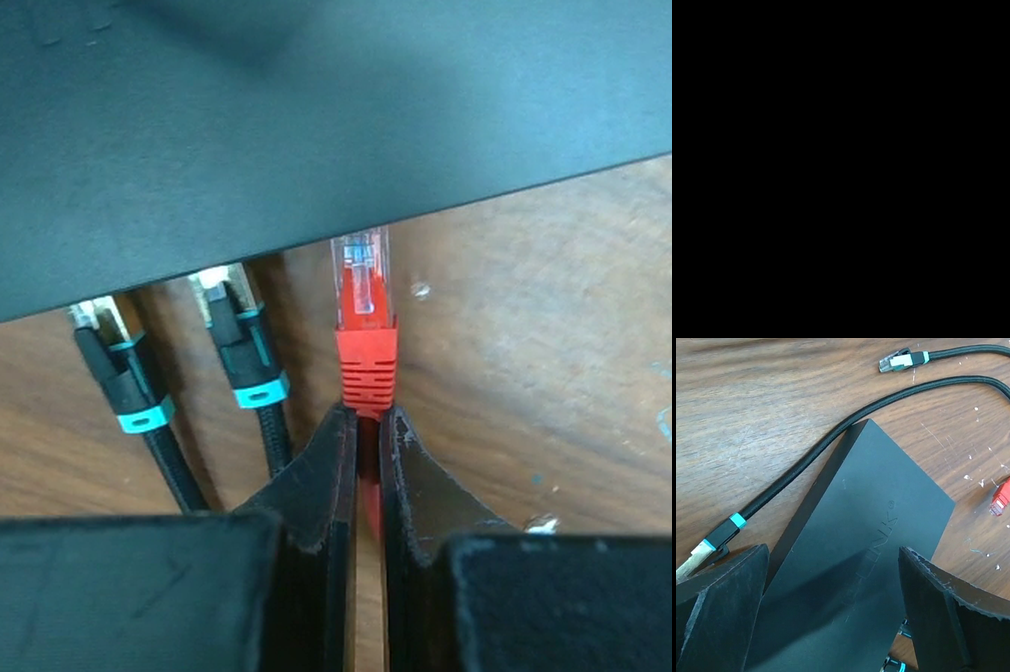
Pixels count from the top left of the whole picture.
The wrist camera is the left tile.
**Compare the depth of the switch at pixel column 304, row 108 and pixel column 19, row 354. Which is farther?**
Pixel column 19, row 354 is further.

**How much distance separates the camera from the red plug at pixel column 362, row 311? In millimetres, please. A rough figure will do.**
Estimated at 128 millimetres.

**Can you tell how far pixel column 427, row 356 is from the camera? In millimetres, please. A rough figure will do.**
About 144 millimetres from the camera.

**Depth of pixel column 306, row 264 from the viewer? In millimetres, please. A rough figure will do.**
About 139 millimetres from the camera.

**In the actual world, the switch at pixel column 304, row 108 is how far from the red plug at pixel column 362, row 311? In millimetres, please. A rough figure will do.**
Somewhere around 44 millimetres.

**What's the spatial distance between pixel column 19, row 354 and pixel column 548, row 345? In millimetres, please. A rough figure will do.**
Around 131 millimetres, point to point.

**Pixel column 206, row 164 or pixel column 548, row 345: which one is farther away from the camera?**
Pixel column 548, row 345, I'd say.

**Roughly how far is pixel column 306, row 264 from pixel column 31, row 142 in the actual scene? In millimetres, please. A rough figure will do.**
About 59 millimetres, straight-line.

